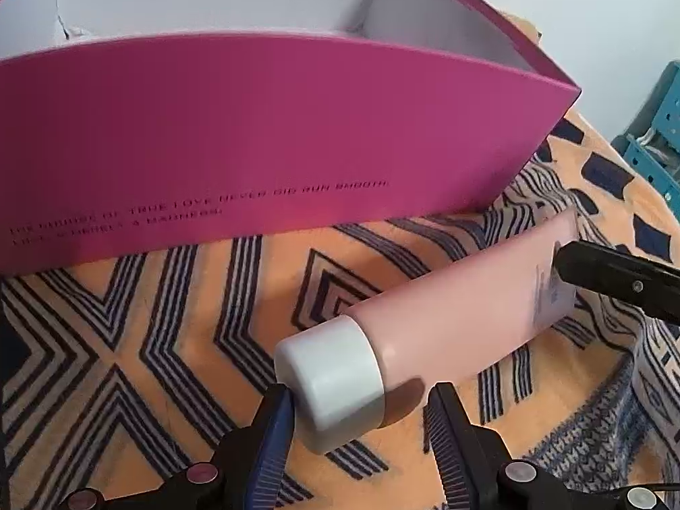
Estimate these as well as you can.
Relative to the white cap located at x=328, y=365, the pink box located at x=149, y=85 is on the left in the image.
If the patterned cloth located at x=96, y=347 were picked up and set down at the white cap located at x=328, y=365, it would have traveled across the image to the right.
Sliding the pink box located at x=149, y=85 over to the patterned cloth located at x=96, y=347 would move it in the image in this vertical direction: down.
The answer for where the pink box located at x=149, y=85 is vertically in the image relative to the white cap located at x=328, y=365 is up.
